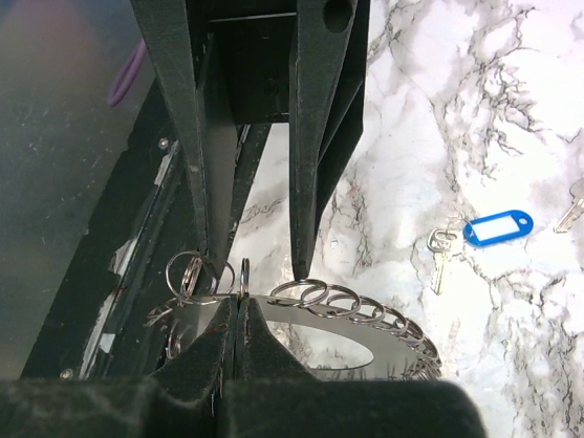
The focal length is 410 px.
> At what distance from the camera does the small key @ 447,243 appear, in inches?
12.2
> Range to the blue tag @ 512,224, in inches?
11.9
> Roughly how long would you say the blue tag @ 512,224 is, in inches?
2.0
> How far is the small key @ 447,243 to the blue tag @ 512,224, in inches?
1.9
